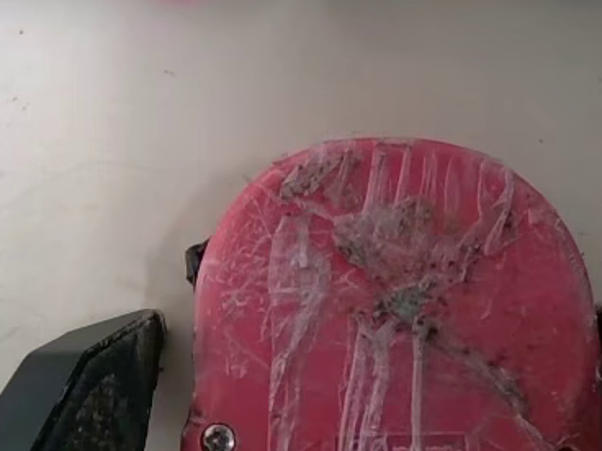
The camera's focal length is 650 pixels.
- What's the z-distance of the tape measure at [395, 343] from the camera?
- 82 mm
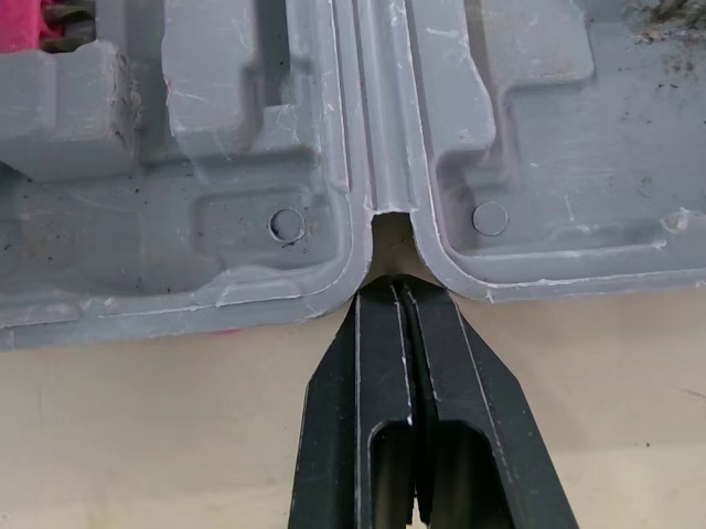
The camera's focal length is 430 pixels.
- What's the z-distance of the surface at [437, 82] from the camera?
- 86 mm
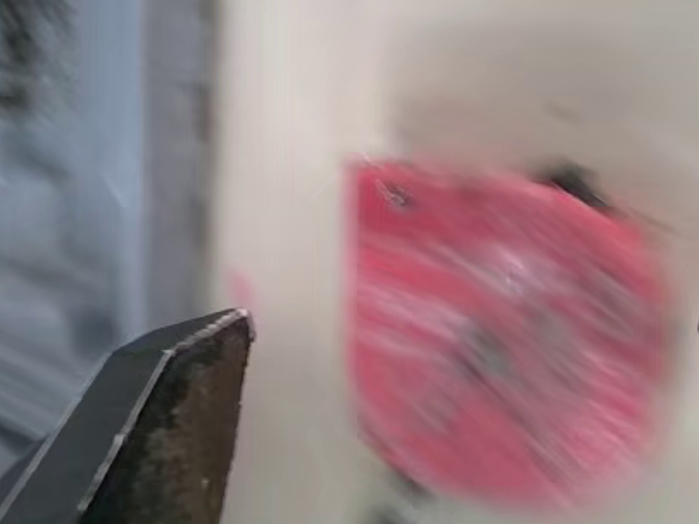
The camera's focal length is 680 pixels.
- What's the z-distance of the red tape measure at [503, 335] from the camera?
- 102 mm
